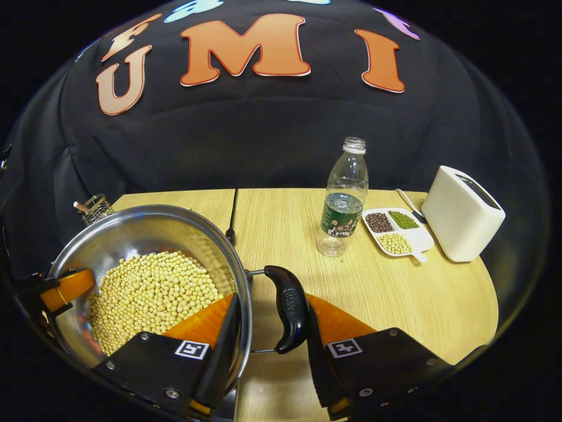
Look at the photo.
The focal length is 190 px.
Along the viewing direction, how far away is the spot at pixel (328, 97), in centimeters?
Approximately 42.0 cm.
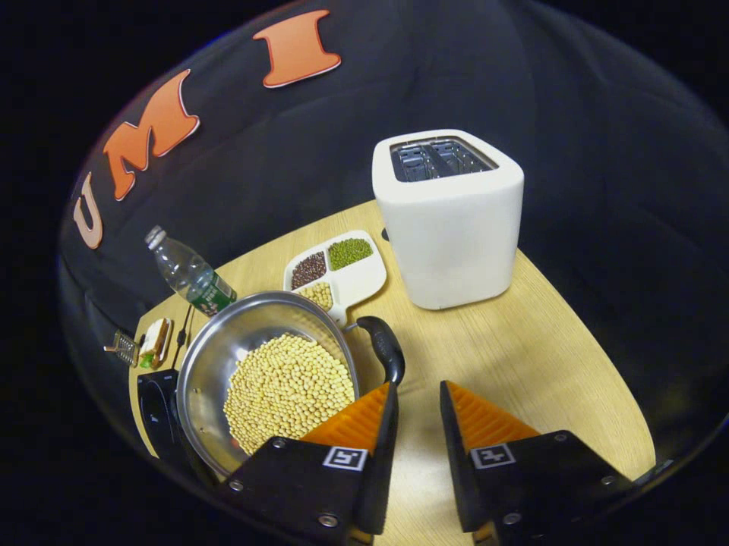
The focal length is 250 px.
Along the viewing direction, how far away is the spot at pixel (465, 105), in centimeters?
Approximately 38.9 cm.
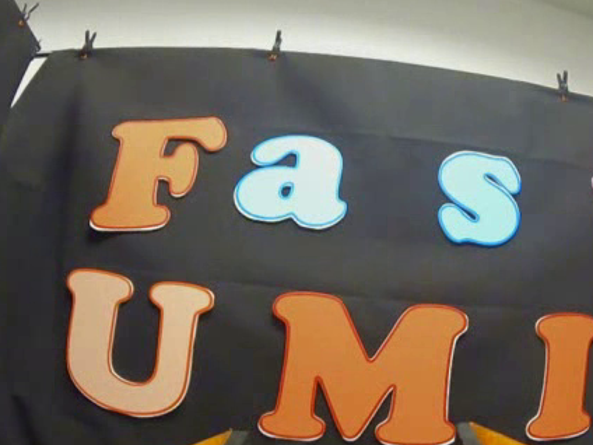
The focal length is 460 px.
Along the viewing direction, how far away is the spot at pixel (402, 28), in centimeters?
Approximately 243.2 cm.
